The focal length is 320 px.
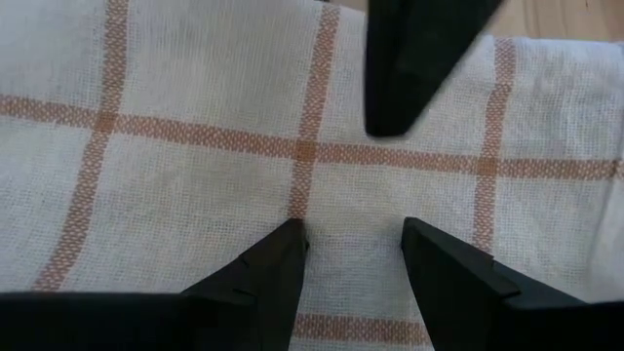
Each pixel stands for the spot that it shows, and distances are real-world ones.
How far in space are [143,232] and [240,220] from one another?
0.032 m

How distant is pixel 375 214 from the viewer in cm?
11.3

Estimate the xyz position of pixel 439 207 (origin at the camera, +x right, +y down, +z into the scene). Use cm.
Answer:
(4.6, 1.1, 11.6)

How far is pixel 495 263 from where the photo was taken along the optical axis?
0.070 meters

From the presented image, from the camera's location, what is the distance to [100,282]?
0.333 feet

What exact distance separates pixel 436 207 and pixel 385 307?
4.0cm

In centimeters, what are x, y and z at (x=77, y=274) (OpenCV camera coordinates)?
(-7.7, 3.1, 10.1)

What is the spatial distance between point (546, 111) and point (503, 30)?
51 mm

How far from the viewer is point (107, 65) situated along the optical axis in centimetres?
11.3

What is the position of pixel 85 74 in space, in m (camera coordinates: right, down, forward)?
(-0.083, -0.037, 0.112)

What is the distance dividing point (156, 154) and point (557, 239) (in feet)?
0.490

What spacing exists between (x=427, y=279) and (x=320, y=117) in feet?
0.220

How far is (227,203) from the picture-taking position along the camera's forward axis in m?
0.109

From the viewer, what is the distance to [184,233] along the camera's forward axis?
4.19 inches

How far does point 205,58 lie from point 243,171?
1.80 inches

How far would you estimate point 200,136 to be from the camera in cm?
11.4

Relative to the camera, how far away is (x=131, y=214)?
10.6cm

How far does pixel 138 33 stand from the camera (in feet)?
0.379
